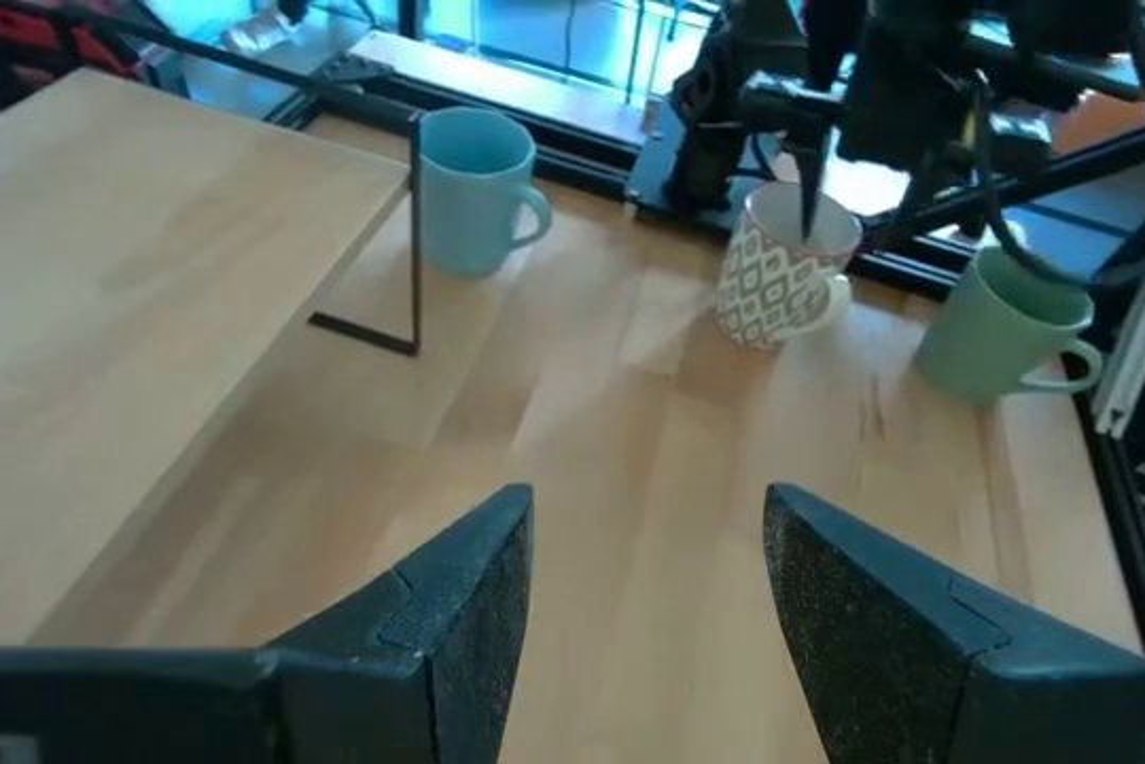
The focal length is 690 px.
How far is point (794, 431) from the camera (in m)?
0.499
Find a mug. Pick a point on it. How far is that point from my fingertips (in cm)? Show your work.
Where the fingertips would meet: at (646, 509), depth ~ 11.0 cm
Mug: at (476, 189), depth ~ 47.1 cm
Forward = object depth - fingertip depth = 47.1 - 11.0 = 36.1 cm
Right of the fingertips ~ -8.4 cm
Down from the fingertips ~ -15.6 cm
Distance = sqrt(forward**2 + right**2 + down**2) = sqrt(36.1**2 + (-8.4)**2 + (-15.6)**2) = 40.2 cm
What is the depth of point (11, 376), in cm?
25.2
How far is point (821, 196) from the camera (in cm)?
50.2
